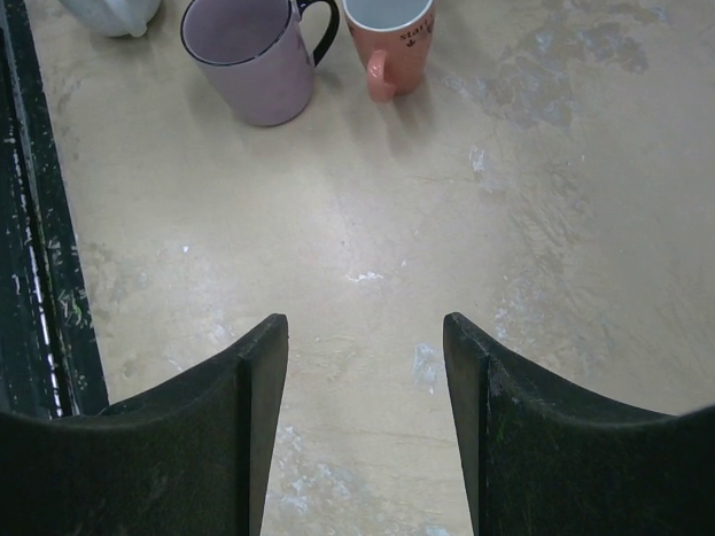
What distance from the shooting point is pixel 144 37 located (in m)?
0.477

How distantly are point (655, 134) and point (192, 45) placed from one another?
0.375 m

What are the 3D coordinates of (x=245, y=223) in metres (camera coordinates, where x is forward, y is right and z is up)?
(0.392, -0.097, 0.038)

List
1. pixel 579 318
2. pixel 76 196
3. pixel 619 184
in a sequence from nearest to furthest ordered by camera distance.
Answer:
pixel 579 318
pixel 619 184
pixel 76 196

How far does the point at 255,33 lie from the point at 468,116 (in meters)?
0.200

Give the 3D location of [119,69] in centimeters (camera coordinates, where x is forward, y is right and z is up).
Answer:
(47.0, -24.6, 20.5)

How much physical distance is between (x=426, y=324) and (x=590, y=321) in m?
0.119

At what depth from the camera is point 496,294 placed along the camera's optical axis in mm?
340

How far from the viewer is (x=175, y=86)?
0.450 meters

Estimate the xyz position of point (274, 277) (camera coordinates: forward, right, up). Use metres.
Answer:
(0.373, -0.068, -0.008)

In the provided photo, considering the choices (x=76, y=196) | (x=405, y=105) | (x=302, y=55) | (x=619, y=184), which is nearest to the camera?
(x=619, y=184)

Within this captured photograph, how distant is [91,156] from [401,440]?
0.391 meters

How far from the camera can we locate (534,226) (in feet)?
1.150

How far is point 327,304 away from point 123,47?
363 millimetres

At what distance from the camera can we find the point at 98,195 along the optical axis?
16.81 inches

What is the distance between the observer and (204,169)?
41.5cm

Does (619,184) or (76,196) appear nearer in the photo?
(619,184)

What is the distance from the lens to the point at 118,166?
43.3cm

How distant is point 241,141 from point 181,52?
0.439 feet

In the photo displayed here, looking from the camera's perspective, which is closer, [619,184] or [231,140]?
[619,184]

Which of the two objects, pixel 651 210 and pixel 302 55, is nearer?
pixel 651 210

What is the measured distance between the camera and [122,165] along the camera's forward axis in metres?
0.432

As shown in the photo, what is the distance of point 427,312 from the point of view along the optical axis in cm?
34.4
